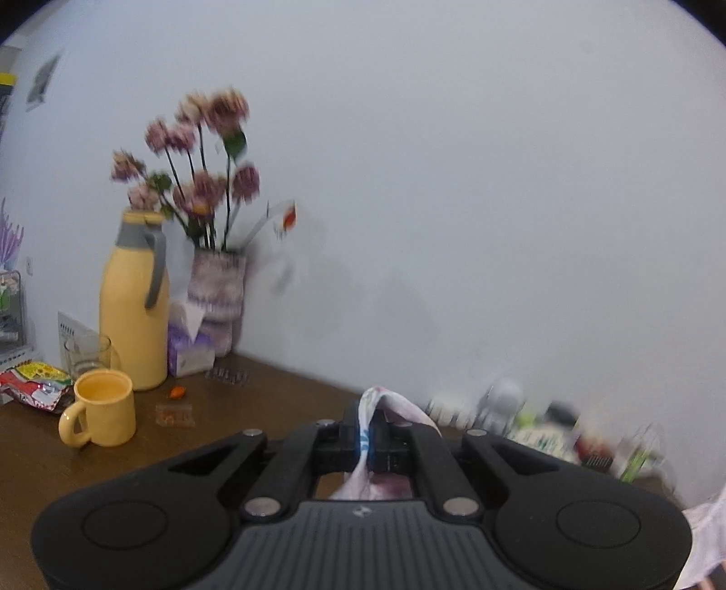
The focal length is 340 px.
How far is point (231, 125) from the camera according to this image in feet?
1.393

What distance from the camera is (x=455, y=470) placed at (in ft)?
0.253

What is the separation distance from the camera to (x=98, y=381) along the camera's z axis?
1.272ft

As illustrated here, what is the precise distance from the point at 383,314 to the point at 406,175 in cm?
30.3

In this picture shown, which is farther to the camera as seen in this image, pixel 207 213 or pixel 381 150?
pixel 381 150

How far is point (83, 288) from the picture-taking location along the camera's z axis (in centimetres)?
82.1

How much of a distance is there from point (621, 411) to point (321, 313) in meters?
0.824

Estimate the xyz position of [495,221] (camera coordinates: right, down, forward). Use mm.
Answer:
(279, -223, 646)

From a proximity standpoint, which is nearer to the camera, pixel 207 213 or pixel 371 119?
pixel 207 213

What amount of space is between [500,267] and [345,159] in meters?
0.402

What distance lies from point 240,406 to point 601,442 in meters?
0.826

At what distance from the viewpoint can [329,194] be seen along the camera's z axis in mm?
683

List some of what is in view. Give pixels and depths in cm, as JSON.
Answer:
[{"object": "tissue box", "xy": [188, 350], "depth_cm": 60.1}]

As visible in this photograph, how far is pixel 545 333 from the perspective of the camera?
26.87 inches

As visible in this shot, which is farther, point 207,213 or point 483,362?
point 483,362

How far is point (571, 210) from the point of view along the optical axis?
61.0cm

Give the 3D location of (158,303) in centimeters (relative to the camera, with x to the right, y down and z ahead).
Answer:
(-34.5, -4.2, 49.7)

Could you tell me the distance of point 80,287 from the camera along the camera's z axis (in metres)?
0.823
